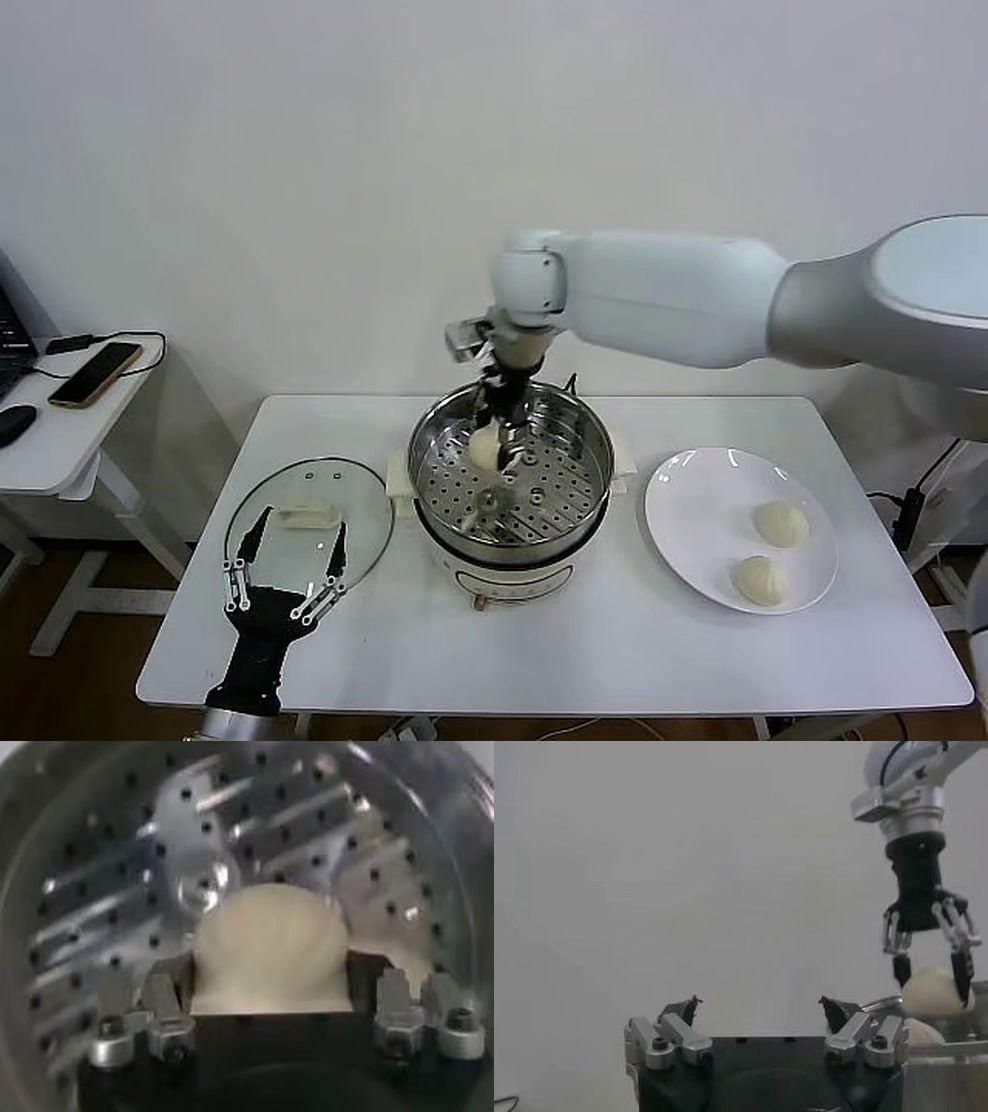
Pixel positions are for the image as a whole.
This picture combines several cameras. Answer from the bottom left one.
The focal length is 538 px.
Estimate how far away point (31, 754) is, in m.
0.27
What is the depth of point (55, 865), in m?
0.31
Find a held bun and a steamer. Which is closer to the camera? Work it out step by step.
Held bun: at (270, 951), depth ≈ 22.6 cm
Steamer: at (108, 894), depth ≈ 31.6 cm
Comparison: 22.6 < 31.6
Answer: held bun
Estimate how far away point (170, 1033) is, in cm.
14.9
